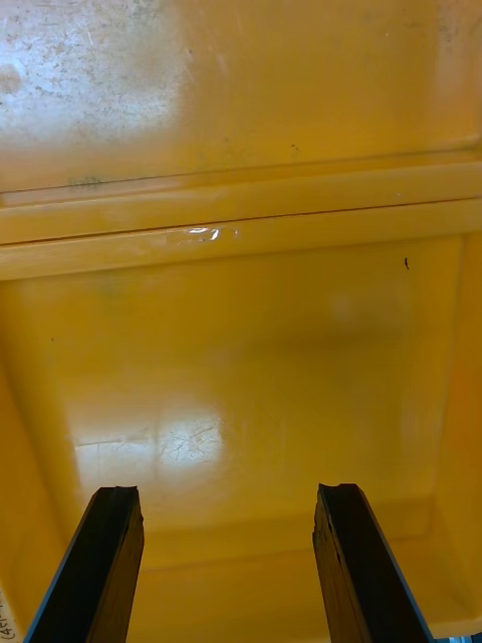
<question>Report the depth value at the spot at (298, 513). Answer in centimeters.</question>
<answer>Looks like 31.6 cm.</answer>
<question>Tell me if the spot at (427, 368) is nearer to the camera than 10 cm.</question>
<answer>Nope.</answer>
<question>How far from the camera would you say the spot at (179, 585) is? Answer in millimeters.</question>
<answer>It's 321 mm away.</answer>
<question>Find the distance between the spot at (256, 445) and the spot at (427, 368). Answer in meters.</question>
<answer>0.133 m or so.</answer>
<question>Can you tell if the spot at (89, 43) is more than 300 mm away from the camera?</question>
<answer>Nope.</answer>
